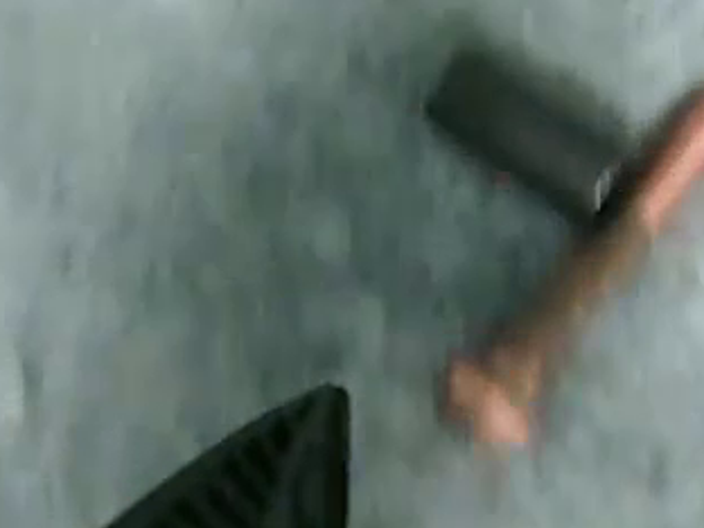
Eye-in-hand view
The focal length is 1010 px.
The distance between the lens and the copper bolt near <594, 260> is seventeen centimetres.
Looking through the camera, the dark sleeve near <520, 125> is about seventeen centimetres away.
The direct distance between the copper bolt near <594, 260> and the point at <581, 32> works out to four centimetres.
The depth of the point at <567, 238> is eighteen centimetres.
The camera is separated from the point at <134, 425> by eighteen centimetres.
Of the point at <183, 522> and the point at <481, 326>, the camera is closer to the point at <183, 522>.
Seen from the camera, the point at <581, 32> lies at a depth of eighteen centimetres.
